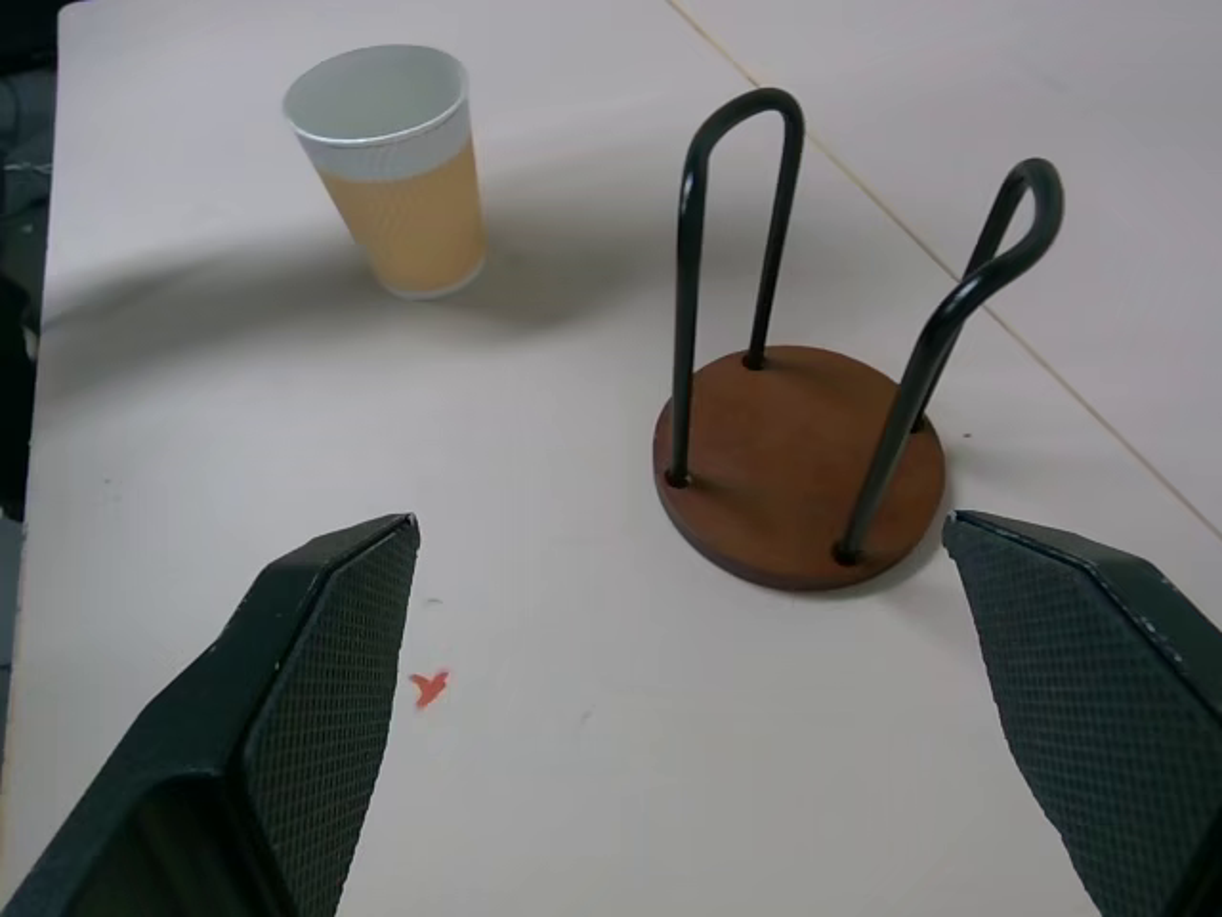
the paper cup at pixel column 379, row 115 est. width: 2.4 inches
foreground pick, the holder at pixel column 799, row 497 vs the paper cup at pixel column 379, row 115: the holder
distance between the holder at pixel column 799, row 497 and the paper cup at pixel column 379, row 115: 9.6 inches
